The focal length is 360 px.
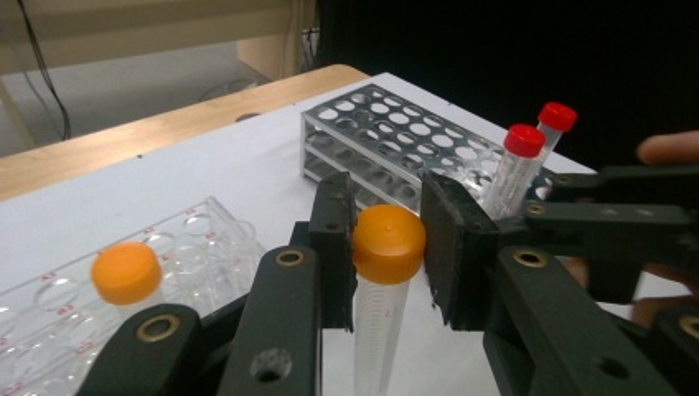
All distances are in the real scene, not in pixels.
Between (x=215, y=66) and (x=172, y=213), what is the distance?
2.083 meters

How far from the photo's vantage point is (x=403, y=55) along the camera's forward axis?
1266 mm

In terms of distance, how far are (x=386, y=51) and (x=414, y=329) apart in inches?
48.85

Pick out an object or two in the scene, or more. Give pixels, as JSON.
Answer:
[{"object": "clear plastic tube", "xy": [378, 329]}, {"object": "clear rack", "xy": [188, 248]}]

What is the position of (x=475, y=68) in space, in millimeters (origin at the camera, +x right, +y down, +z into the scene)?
(382, -392, 1080)

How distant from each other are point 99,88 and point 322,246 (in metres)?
2.189

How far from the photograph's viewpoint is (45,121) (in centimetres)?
138.4

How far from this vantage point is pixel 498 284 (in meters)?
0.069

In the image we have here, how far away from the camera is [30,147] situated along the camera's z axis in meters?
1.294

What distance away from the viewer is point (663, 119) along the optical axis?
0.782 meters

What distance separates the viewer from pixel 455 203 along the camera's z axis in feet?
0.274

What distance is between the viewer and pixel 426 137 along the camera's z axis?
0.308m

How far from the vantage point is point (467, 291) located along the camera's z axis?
0.079 m

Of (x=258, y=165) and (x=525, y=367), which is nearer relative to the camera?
(x=525, y=367)

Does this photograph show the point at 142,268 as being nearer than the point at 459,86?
Yes

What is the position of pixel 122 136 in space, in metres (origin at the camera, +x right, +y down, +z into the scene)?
(-0.264, -0.072, 0.414)

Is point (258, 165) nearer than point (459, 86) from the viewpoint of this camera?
Yes

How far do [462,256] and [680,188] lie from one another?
137mm
